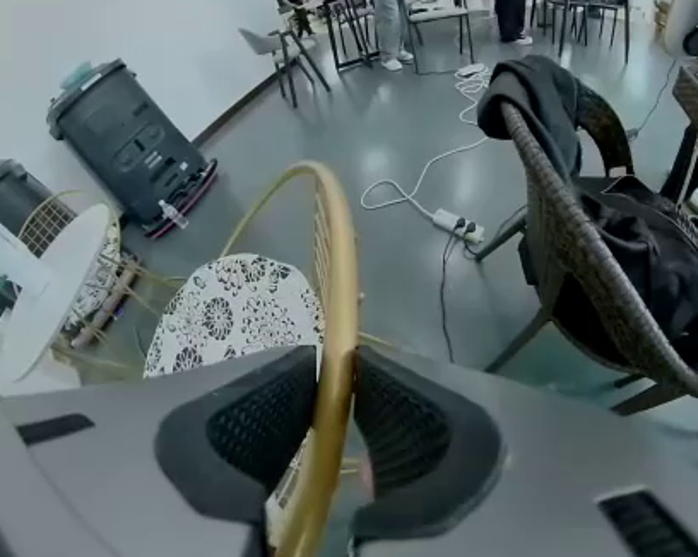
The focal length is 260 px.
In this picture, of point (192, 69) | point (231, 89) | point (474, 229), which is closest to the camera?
point (474, 229)

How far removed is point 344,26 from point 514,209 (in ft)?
11.936

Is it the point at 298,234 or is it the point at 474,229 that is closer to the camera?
the point at 474,229

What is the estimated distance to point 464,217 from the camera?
0.970m

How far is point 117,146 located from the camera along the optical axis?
1.041m

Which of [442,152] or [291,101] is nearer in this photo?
[442,152]

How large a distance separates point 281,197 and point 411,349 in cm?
105.5

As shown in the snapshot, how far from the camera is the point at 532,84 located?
23.0 cm

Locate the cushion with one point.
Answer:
(236, 310)

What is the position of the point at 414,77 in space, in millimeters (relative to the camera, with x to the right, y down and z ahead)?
(555, -1585, 1639)

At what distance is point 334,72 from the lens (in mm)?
2155

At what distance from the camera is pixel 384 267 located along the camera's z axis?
0.974 metres

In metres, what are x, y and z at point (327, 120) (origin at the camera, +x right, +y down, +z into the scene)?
(-0.156, -1.155, 1.655)

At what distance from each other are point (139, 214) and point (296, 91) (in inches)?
75.29

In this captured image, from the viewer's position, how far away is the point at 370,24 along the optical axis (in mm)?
2189

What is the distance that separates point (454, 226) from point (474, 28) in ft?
9.751

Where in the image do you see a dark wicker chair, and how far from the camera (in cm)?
(579, 238), 16.6 cm

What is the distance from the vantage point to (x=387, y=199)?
1.133m

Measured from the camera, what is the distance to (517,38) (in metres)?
1.520
